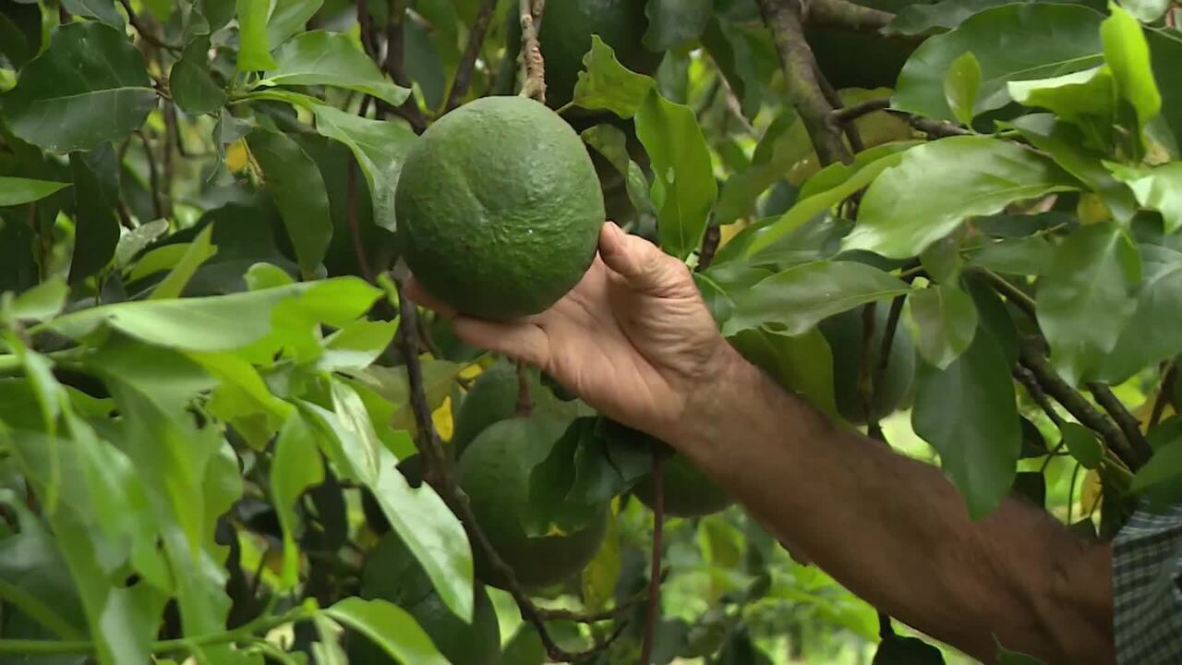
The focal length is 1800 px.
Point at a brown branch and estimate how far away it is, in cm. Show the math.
Pixel: (1076, 404)
Edge pixels: (1021, 349), (1135, 462)
Apparent size = √((1135 - 1021)² + (462 - 349)²) = 161 px
Actual size ≈ 9.4 cm
Depth = focal length × actual size / apparent size = 1800 × 9.4 / 161 = 105.1 cm
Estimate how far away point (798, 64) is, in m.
1.123
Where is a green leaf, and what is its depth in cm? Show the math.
Pixel: (222, 315)
Edge pixels: (44, 327), (379, 294)
Apparent size = √((379 - 44)² + (327 - 294)²) = 337 px
Actual size ≈ 13.3 cm
Depth = focal length × actual size / apparent size = 1800 × 13.3 / 337 = 71.0 cm
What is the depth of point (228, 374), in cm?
73.7
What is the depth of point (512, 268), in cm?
95.1
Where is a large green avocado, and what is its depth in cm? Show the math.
Pixel: (499, 209)
Edge pixels: (494, 317), (503, 97)
Apparent size = √((503 - 494)² + (317 - 97)²) = 220 px
Actual size ≈ 11.6 cm
Depth = focal length × actual size / apparent size = 1800 × 11.6 / 220 = 94.9 cm
